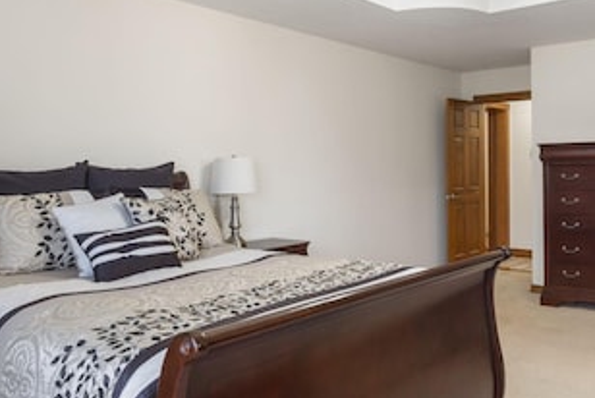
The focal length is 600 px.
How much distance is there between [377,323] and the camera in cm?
186

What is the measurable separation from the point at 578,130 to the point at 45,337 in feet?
15.1

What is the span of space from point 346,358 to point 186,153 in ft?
8.42

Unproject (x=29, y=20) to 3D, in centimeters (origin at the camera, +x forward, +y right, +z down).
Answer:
(334, -140, -96)

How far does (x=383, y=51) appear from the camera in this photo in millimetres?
5416

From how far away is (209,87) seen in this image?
13.6 feet

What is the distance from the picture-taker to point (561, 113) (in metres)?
5.11

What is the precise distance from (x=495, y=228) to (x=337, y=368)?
6.12 metres

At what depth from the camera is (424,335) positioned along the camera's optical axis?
81.2 inches

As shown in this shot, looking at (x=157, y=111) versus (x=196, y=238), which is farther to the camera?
(x=157, y=111)

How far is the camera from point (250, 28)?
4.39 metres

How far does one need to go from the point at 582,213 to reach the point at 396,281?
11.3ft

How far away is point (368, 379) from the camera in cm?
183

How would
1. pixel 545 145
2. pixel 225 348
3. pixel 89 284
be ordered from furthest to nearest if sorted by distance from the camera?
pixel 545 145
pixel 89 284
pixel 225 348

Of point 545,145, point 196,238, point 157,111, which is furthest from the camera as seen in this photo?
point 545,145

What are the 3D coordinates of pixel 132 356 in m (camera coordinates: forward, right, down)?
(1.60, -0.41, 0.40)

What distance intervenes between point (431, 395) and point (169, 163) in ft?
7.69

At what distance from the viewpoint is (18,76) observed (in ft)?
10.9

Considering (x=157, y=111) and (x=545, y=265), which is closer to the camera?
(x=157, y=111)

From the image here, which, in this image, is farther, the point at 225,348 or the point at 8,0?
the point at 8,0

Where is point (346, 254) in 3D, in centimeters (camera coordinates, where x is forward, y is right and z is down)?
(519, 45, 47)

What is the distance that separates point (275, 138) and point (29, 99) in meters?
1.76

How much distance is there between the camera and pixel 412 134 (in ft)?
19.4
